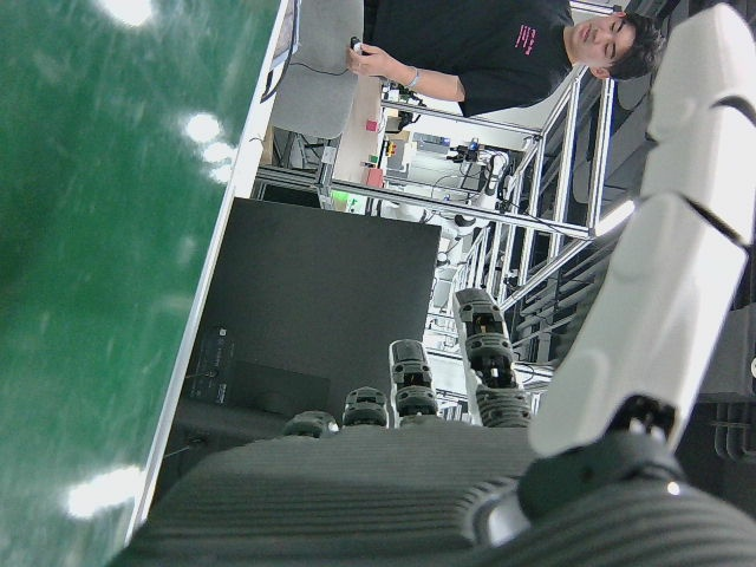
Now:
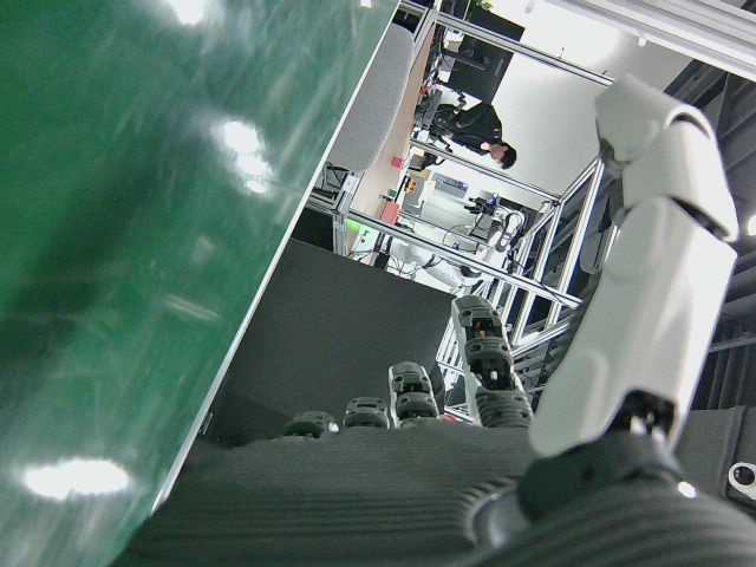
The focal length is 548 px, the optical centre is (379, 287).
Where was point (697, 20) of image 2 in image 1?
out of view
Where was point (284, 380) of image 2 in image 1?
[288, 340]
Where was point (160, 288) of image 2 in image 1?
[94, 188]
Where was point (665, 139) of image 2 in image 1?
moved
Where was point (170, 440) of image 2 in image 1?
[157, 365]
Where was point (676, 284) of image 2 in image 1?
moved
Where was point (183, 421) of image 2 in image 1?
[167, 347]
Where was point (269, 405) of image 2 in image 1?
[279, 366]
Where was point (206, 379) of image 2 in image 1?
[182, 306]
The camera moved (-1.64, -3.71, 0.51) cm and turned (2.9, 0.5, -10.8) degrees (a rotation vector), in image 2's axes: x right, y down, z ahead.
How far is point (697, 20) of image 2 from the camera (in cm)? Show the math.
Match in image 1: out of view, so can't triangulate
Estimated depth ≈ 59.1 cm
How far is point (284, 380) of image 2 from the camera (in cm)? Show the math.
Match in image 1: (288, 340)
Lens distortion: small
Without the rotation = (288, 340) rotated by (-2.9, -0.5, 10.8) degrees = (272, 349)
Disparity in y = 349 − 380 = -31 px
Pixels from centre = 349 − 287 = 62 px
Depth = (focal length × move down − pixels from centre × move ahead) / disparity = (548 × (-3.71) − 62 × 0.51) / (-31) = (-2033.08 − 31.62) / (-31) = -2064.7 / (-31) = 66.6 cm
